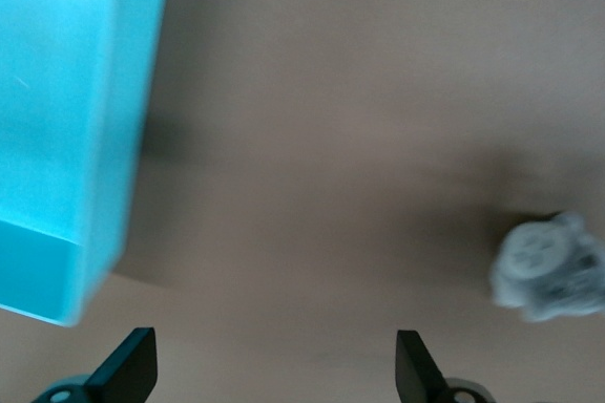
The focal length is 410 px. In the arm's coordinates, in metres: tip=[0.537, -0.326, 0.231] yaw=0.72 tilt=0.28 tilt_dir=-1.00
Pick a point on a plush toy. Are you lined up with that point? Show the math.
Plush toy: at (554, 270)
Going straight down, the gripper lands at: (300, 174)
Gap right in the image: about 0.214 m
Gap up in the image: about -0.065 m
Image right, in the arm's axes = (cos(yaw), sin(yaw)) = (cos(0.72), sin(0.72)) = (0.752, 0.659)
Image up, in the arm's axes = (-sin(yaw), cos(yaw)) = (-0.659, 0.752)
Move = gap right * image right + gap up * image up = 0.214 * (0.752, 0.659) + (-0.065) * (-0.659, 0.752) = (0.204, 0.092) m
Goal = tip + move = (0.537, -0.326) + (0.204, 0.092) = (0.741, -0.234) m
Length of the move = sqrt(0.204^2 + 0.092^2) = 0.224 m
Lined up (within 0.02 m)? 0.224 >= 0.02, so no
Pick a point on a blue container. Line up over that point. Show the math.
Blue container: at (61, 16)
Going straight down, the gripper lands at: (300, 174)
Gap right in the image: about -0.200 m
Gap up in the image: about 0.144 m
Image right, in the arm's axes = (cos(yaw), sin(yaw)) = (cos(0.72), sin(0.72)) = (0.752, 0.659)
Image up, in the arm's axes = (-sin(yaw), cos(yaw)) = (-0.659, 0.752)
Move = gap right * image right + gap up * image up = -0.200 * (0.752, 0.659) + 0.144 * (-0.659, 0.752) = (-0.245, -0.024) m
Goal = tip + move = (0.537, -0.326) + (-0.245, -0.024) = (0.292, -0.350) m
Length of the move = sqrt((-0.245)^2 + (-0.024)^2) = 0.246 m
Lined up before moving (within 0.02 m)? 0.246 >= 0.02, so no
